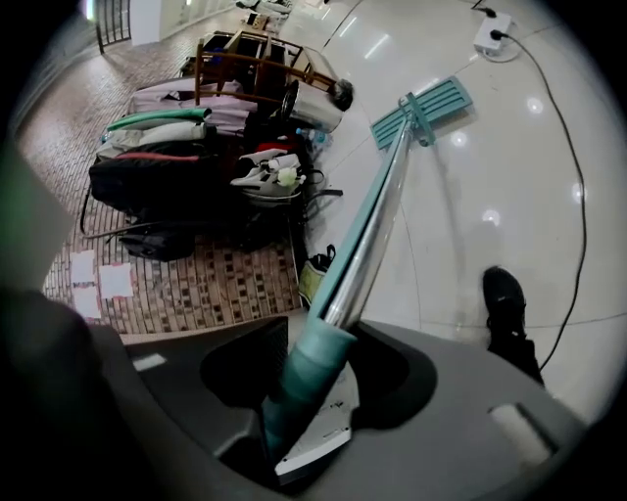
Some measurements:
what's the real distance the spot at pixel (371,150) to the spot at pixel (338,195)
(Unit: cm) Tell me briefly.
Roughly 27.2 cm.

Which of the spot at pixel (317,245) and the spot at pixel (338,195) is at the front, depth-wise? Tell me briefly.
Going with the spot at pixel (338,195).

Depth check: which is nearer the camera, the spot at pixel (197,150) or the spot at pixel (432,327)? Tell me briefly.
The spot at pixel (432,327) is closer.

